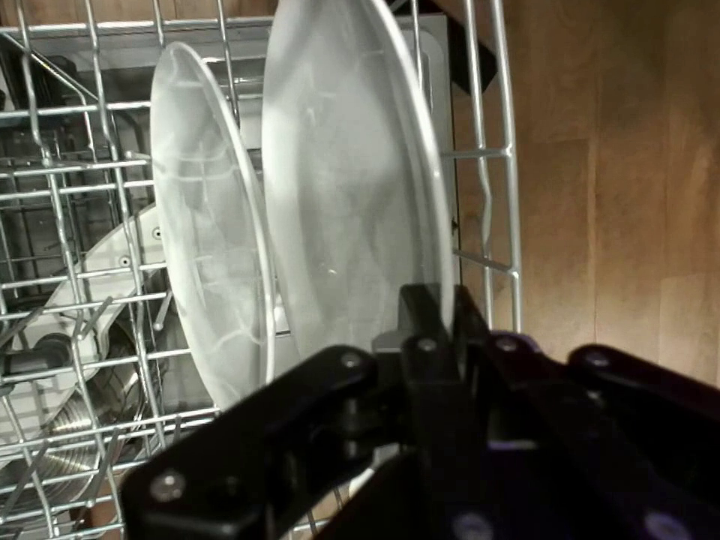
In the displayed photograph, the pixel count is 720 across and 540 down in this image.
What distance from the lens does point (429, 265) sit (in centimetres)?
16.4

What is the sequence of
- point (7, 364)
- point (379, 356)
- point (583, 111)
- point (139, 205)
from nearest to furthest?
point (379, 356)
point (7, 364)
point (139, 205)
point (583, 111)

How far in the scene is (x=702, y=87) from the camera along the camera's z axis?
1098mm

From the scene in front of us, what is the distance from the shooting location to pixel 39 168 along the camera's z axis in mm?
345

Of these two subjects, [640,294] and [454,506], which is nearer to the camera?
[454,506]

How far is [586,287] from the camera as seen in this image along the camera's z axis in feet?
3.73

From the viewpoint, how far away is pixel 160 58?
28.5 centimetres

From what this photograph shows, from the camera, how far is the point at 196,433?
0.10m

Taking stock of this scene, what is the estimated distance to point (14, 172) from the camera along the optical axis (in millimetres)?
345

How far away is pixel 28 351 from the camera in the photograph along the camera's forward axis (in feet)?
1.20

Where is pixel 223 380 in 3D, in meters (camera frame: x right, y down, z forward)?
(-0.082, 0.066, 0.324)

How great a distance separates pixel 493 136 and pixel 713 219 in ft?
1.72

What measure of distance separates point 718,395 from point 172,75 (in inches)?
10.81

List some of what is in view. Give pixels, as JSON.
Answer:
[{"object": "white plate", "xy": [351, 173]}]

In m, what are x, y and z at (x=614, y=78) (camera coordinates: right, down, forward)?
(0.478, -0.361, 1.055)

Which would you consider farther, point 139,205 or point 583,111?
point 583,111

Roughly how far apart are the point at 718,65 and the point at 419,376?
1270mm

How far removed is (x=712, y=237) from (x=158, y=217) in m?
1.18
